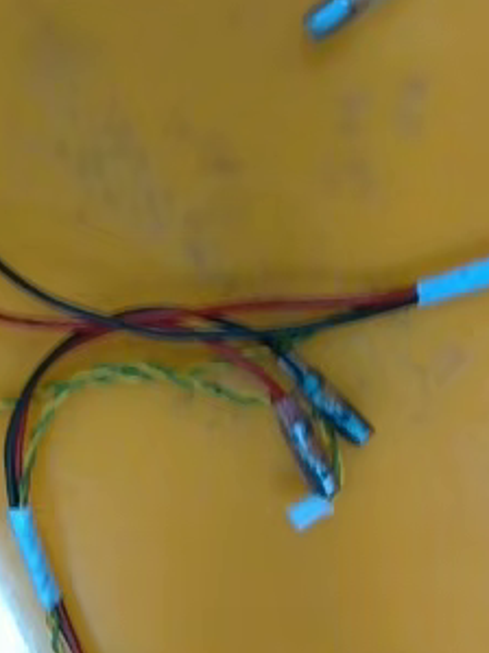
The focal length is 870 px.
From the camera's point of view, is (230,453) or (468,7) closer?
(468,7)

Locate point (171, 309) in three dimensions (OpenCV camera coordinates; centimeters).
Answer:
(-1.4, -0.3, 16.3)

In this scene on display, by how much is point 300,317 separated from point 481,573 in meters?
0.06

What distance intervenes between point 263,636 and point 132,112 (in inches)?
4.31

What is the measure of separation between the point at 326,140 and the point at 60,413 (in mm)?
75

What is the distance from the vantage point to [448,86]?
14.4 cm

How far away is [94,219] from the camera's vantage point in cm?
16.0

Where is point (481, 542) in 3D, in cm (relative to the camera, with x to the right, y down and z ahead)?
(4.7, 4.3, 16.7)

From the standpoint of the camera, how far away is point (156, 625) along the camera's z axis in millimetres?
184

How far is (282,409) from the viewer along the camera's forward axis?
0.16 meters

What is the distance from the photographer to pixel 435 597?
0.565ft

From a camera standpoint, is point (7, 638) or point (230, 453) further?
point (7, 638)

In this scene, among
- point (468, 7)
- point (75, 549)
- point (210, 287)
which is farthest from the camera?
point (75, 549)

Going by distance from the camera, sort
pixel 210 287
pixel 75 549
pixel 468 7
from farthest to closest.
pixel 75 549
pixel 210 287
pixel 468 7

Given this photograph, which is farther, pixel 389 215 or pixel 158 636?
pixel 158 636

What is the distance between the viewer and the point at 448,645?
0.574 feet

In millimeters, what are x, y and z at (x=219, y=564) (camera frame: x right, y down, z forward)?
(-5, 49, 178)

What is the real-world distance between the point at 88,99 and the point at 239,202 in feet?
0.10

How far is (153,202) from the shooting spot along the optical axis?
0.517 feet

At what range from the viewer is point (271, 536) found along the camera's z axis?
0.570 feet

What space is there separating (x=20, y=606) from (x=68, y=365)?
0.193ft

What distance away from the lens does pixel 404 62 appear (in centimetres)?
14.4
